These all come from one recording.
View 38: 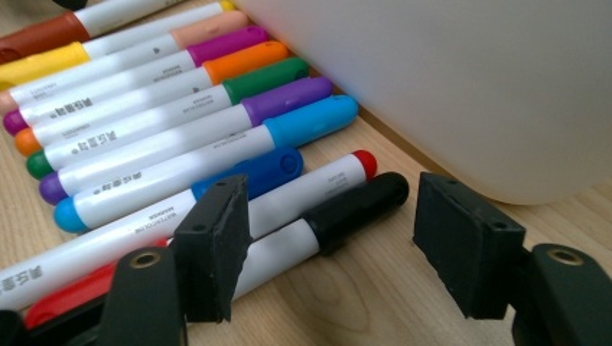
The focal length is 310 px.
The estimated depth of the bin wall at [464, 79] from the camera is 10 cm.
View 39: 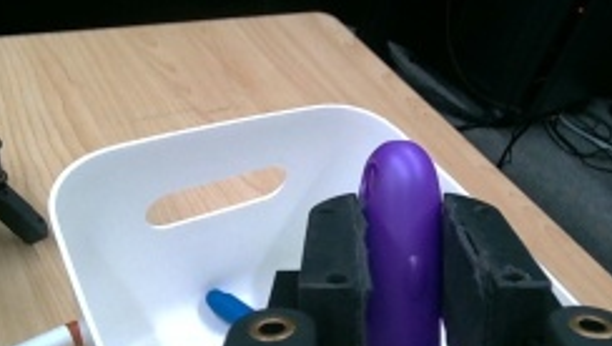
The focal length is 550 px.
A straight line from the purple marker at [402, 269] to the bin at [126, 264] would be 23 cm long.
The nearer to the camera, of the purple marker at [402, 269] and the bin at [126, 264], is the purple marker.
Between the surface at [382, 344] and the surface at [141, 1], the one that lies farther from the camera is the surface at [141, 1].
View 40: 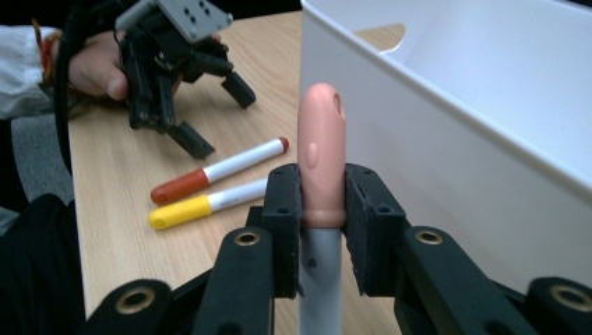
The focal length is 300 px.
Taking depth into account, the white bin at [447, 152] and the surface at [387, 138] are 4 cm apart.
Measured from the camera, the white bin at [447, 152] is 13 cm away.
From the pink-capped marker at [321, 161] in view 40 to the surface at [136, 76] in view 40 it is 22 cm.
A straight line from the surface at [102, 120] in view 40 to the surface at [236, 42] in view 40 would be 24 cm long.
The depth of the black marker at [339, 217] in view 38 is 12 cm.
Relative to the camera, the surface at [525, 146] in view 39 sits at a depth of 182 cm.
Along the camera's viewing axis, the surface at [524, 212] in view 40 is 11 cm out.
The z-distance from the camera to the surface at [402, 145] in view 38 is 16 cm.
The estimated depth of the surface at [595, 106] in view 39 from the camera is 211 cm.
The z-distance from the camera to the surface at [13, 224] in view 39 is 37 cm.
